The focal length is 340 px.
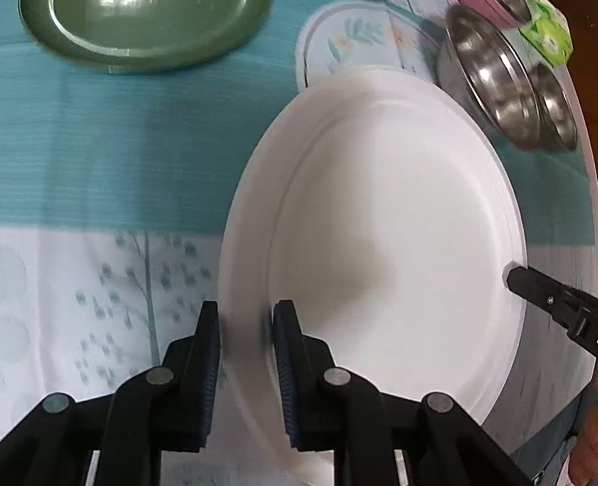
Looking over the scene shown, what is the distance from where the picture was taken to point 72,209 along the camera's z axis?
14.8 cm

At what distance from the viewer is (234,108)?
0.189 metres

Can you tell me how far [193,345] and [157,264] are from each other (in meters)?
0.088

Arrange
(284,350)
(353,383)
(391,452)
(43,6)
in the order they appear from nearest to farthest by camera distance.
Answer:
(391,452) → (353,383) → (284,350) → (43,6)

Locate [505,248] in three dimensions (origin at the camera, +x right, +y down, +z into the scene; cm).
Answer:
(15.2, 0.6, 21.5)

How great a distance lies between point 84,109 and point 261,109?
107mm

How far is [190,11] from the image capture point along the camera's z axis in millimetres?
178

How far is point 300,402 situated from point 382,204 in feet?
0.376

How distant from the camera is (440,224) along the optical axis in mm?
189

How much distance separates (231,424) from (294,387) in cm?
12.3

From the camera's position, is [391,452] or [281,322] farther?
[281,322]

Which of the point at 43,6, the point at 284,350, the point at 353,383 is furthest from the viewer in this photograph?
the point at 43,6

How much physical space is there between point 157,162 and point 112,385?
12.5 centimetres

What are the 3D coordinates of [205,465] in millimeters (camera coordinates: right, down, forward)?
(-50, 135, 168)

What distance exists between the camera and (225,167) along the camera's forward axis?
18.5cm

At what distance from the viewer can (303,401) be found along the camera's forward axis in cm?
7.7

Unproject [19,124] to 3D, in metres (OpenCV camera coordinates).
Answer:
(-0.156, -0.067, 0.135)

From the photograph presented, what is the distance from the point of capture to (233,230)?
11.5 cm

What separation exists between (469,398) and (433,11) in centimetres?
36.7

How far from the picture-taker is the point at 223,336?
0.374 feet

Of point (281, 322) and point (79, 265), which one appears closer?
point (281, 322)

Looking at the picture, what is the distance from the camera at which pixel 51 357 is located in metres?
0.138

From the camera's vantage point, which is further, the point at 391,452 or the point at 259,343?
the point at 259,343
